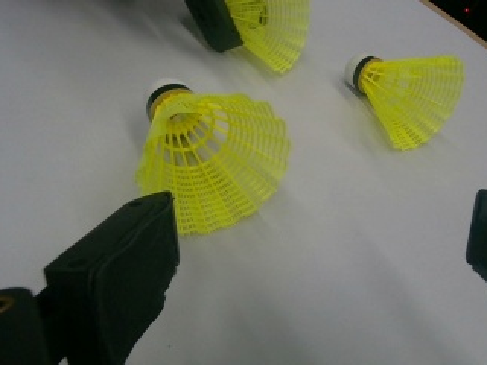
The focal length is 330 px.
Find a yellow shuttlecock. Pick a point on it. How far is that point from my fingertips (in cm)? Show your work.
Where the fingertips would meet: pixel (320, 201), depth ~ 11.2 cm
Yellow shuttlecock: pixel (410, 87), depth ~ 23.2 cm
Forward = object depth - fingertip depth = 23.2 - 11.2 = 12.0 cm
Right of the fingertips ~ 7.2 cm
Down from the fingertips ~ -7.3 cm
Distance = sqrt(forward**2 + right**2 + down**2) = sqrt(12.0**2 + 7.2**2 + (-7.3)**2) = 15.8 cm
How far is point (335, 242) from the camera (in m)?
0.166
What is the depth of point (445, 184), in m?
0.220
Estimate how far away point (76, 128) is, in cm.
16.3
